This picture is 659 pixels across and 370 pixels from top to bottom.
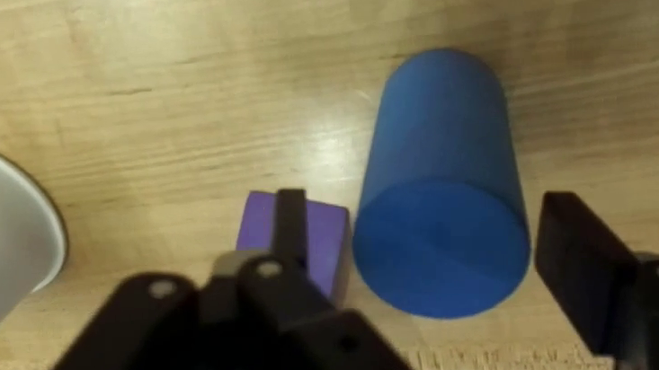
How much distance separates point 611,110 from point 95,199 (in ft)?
0.620

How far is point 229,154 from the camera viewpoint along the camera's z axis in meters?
0.236

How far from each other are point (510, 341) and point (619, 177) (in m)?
0.078

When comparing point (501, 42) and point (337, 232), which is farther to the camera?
point (337, 232)

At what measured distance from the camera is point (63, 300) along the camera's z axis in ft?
0.961

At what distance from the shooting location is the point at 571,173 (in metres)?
0.217

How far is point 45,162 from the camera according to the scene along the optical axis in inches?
9.94

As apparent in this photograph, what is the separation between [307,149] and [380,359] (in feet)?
0.472

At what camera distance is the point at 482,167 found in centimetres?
13.8

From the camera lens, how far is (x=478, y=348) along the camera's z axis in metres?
0.260

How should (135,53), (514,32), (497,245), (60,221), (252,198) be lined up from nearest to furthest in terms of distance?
1. (497,245)
2. (514,32)
3. (135,53)
4. (252,198)
5. (60,221)

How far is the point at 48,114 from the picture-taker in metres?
0.240

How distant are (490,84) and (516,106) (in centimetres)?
2.3

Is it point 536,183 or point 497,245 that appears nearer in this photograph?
point 497,245

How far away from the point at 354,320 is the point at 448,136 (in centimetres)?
6.1

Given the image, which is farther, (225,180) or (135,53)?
(225,180)

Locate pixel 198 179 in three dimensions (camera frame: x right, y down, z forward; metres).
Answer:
(-0.049, -0.002, 0.245)

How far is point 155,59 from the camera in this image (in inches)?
8.67

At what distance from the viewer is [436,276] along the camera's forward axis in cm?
14.2

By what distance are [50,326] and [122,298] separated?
0.220m

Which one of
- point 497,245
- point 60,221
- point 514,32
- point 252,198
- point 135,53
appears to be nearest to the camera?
point 497,245

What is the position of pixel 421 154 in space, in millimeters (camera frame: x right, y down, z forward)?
(19, -6, 140)

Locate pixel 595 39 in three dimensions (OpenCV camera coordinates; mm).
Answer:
(77, -42, 192)
